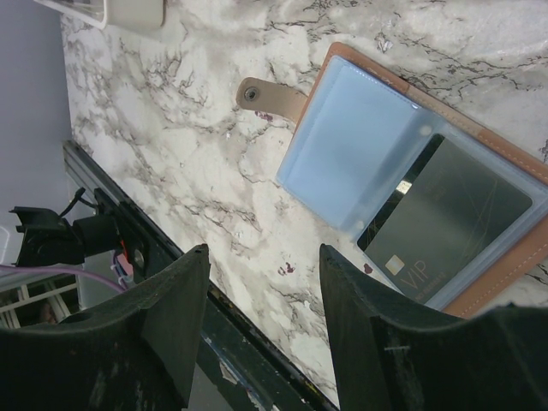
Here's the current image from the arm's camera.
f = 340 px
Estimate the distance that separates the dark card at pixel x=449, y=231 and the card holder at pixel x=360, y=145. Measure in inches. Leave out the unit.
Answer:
2.7
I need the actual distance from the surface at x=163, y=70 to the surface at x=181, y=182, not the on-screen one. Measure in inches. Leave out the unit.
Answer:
4.9
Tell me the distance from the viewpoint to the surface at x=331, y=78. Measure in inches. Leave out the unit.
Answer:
8.0
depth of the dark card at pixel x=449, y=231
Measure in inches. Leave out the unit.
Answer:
6.7
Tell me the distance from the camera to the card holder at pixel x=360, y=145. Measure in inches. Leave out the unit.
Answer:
7.9
